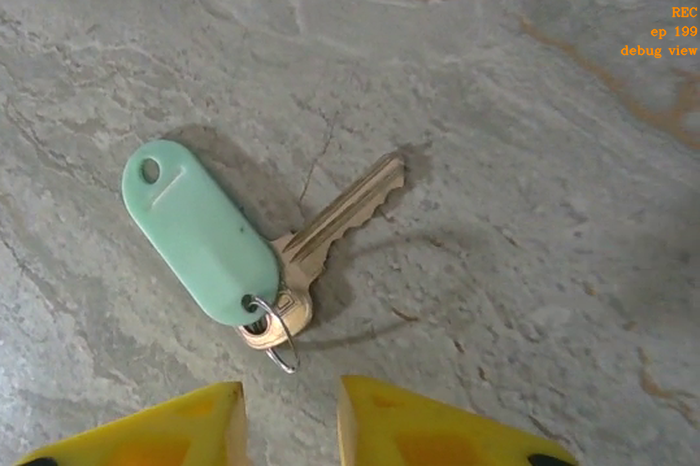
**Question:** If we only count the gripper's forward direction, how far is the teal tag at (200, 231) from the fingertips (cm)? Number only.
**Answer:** 3.3

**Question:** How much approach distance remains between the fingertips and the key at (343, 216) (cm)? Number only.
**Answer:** 2.7

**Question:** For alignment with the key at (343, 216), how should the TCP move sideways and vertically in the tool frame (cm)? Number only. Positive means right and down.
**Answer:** [+1.1, -2.5]

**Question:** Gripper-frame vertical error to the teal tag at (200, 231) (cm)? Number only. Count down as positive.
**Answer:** -1.9

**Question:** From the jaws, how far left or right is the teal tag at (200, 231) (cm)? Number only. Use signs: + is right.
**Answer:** -2.0

